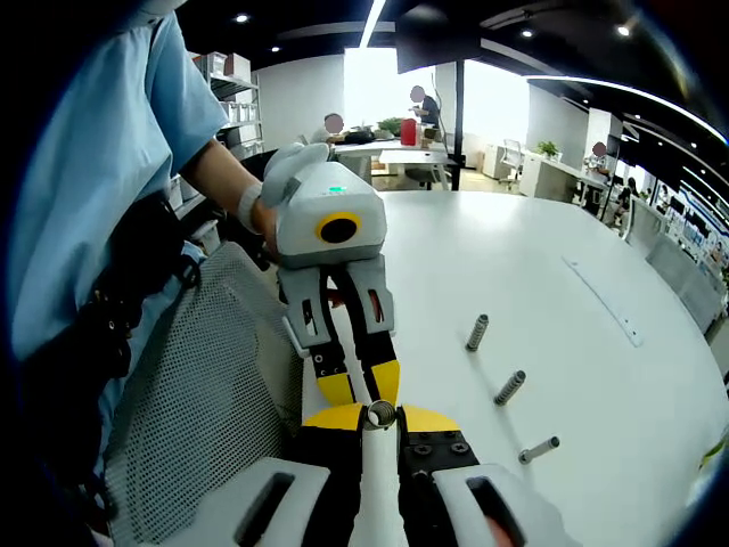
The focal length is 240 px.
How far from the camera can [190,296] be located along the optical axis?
19.3 cm

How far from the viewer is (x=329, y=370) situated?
0.152 metres

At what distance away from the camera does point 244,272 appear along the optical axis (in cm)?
26.8

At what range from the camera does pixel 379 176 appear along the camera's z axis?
370.3 cm

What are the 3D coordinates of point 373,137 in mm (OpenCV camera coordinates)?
(-26, -1912, 2598)

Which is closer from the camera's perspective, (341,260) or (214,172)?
(341,260)

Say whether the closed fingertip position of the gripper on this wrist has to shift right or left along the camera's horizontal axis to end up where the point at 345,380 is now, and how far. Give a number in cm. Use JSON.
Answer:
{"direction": "left", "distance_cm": 2.3}

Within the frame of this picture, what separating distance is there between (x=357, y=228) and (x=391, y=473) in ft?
0.715

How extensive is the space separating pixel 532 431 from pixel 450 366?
0.135 meters

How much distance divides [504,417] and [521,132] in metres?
5.061

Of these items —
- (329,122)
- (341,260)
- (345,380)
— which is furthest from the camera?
(329,122)

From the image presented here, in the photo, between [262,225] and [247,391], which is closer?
[262,225]

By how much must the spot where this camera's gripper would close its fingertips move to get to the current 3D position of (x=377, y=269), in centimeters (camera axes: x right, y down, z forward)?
(-0.2, -7.8, 6.2)

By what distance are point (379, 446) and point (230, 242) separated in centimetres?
28.6

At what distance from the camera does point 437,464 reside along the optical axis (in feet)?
0.201

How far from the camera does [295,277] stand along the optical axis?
6.74 inches

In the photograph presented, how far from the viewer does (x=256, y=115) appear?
2739mm

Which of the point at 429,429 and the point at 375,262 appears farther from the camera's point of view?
the point at 375,262

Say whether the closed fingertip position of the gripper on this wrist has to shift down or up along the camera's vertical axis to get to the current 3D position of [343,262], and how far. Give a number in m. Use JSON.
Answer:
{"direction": "up", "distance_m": 0.082}

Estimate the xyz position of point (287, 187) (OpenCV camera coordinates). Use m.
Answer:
(-0.056, -0.065, 0.137)

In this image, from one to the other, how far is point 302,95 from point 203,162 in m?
4.508

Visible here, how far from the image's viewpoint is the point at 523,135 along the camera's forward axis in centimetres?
324.1

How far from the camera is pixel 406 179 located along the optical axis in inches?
120.63

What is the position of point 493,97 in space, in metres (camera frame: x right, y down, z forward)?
(2.133, -3.460, 2.908)

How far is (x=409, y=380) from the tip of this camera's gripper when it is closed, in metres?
0.150

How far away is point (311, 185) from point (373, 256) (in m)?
0.075

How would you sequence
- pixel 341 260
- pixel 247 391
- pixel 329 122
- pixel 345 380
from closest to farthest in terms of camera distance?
pixel 345 380 → pixel 341 260 → pixel 247 391 → pixel 329 122
